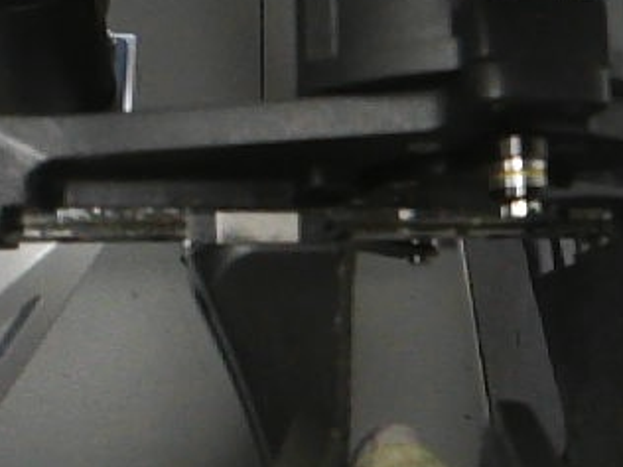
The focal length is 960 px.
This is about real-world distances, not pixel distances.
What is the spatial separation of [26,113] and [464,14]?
13.82 inches

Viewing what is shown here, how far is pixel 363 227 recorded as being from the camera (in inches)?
6.26

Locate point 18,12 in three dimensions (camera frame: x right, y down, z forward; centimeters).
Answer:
(-12.0, -9.2, 41.5)

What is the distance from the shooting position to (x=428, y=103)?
0.149 m

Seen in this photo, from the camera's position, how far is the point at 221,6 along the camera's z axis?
109.8 centimetres

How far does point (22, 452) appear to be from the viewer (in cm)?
124.0

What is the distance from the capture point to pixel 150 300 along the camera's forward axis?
4.522ft

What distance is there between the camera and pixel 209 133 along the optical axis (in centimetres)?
15.5

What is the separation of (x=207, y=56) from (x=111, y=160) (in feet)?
3.343

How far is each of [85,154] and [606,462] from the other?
10.0 centimetres

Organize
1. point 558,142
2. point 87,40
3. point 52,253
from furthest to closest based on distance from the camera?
point 52,253
point 87,40
point 558,142

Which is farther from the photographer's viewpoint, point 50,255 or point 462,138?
point 50,255

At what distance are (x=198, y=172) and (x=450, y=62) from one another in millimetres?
46

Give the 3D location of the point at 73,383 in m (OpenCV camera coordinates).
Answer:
(-0.307, 0.195, 1.301)

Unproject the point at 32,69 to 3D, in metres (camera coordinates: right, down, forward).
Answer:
(-0.122, -0.072, 0.439)

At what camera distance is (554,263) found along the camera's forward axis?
19.3 cm

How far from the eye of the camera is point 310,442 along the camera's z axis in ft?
0.338

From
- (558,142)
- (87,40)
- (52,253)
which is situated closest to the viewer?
(558,142)

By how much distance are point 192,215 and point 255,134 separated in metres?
0.018

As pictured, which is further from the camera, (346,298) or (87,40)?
(87,40)

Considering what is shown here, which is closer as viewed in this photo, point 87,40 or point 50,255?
point 87,40

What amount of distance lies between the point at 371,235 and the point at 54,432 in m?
1.172

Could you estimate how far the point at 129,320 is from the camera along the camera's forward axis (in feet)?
4.457
